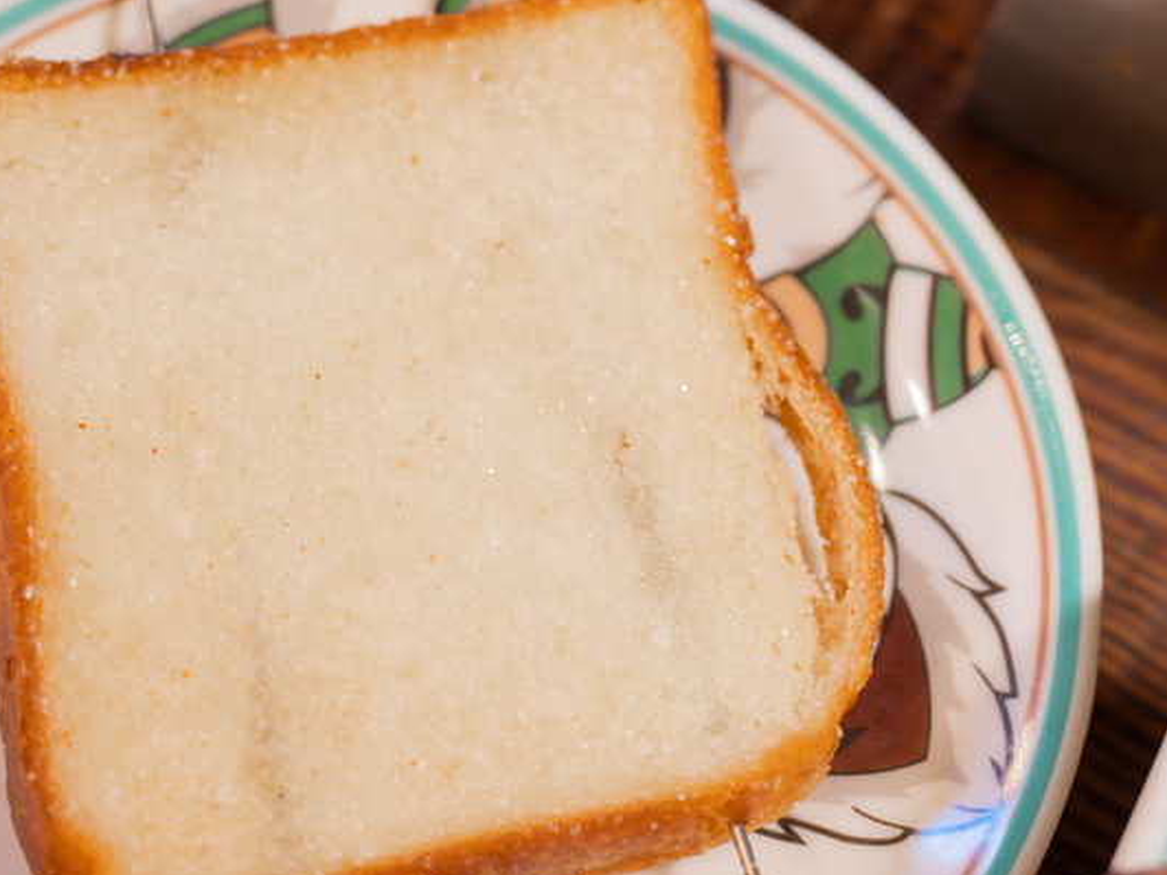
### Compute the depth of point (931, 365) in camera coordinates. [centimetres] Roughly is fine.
About 25 centimetres.

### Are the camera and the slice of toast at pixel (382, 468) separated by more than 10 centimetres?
Yes.

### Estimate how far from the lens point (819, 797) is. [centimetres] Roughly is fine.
Depth: 23 centimetres.

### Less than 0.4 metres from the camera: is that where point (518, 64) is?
Yes.

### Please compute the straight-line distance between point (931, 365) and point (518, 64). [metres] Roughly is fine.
That's roughly 0.07 metres.

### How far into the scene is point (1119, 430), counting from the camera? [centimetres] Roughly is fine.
Close to 27 centimetres.

